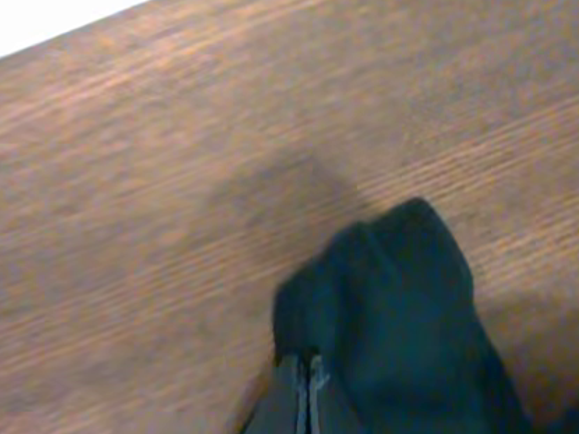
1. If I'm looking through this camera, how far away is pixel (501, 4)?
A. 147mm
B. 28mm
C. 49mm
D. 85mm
A. 147mm
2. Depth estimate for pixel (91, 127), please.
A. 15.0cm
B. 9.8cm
A. 15.0cm
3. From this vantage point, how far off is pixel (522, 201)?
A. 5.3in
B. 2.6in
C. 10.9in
A. 5.3in
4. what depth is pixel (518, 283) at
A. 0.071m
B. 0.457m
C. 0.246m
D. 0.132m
D. 0.132m
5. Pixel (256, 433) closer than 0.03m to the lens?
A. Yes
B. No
B. No
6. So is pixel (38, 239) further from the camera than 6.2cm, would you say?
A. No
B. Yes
B. Yes
